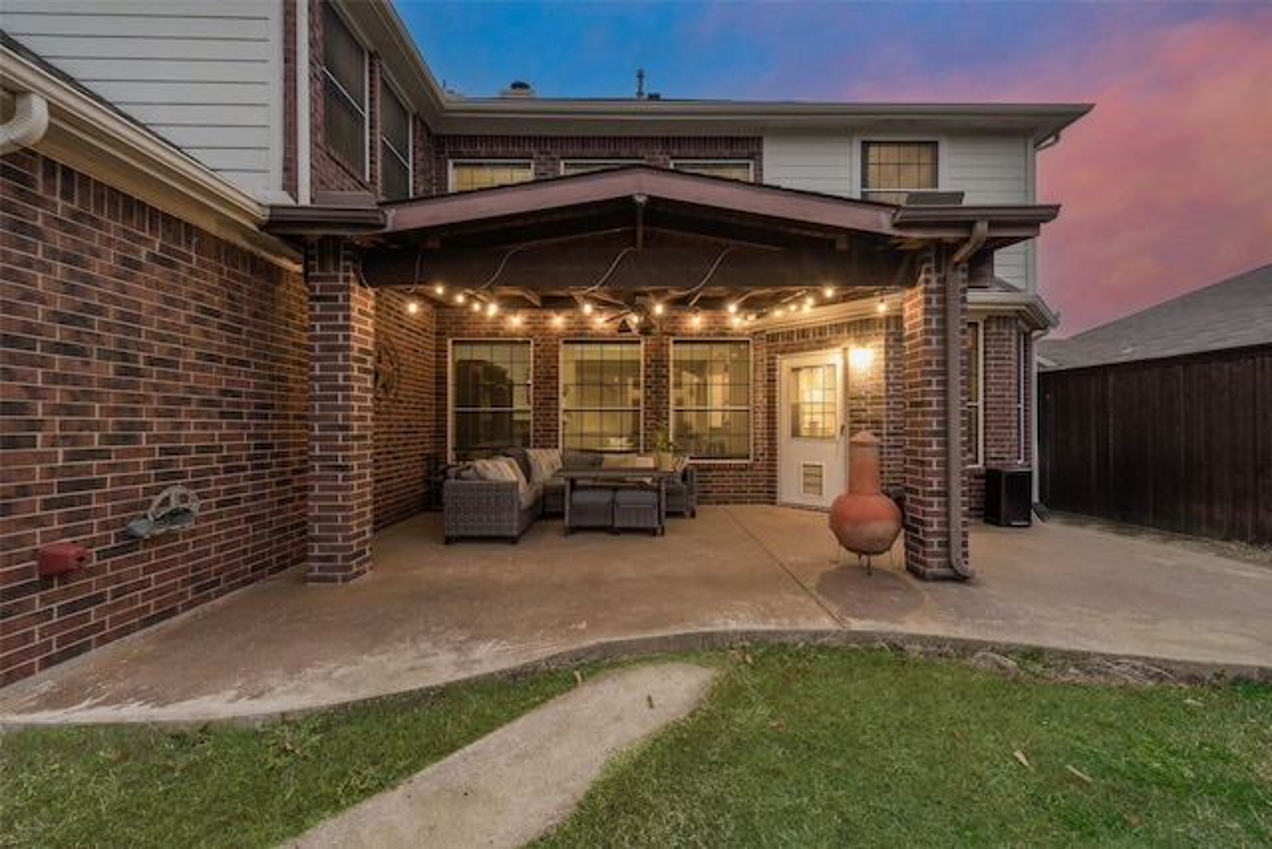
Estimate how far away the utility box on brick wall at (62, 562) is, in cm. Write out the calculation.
Edges: (36, 560), (87, 560)
Physical size ≈ 24.2 cm
Size in pixels = 87 - 36 = 51 px
Focal length ≈ 500 px
Distance = focal length * physical size / size in pixels = 500 * 24.2 / 51 = 237.3 cm
